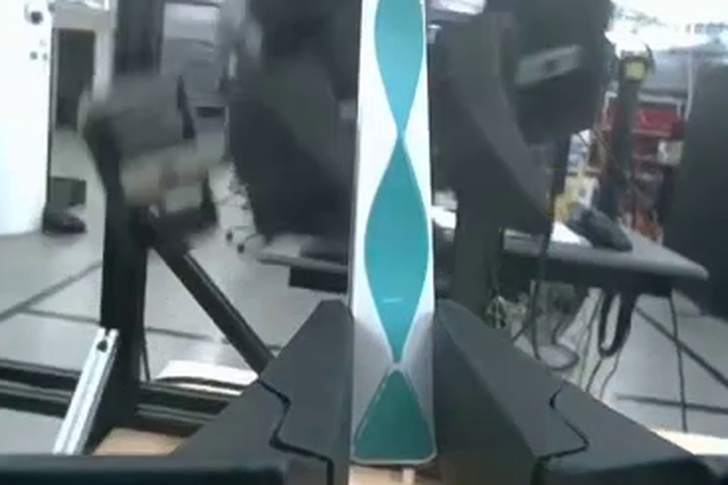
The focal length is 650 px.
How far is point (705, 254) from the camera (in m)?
4.416
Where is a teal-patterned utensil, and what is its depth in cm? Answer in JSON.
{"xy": [392, 151], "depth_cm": 10.2}
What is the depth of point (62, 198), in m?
5.045
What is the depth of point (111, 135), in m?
0.207
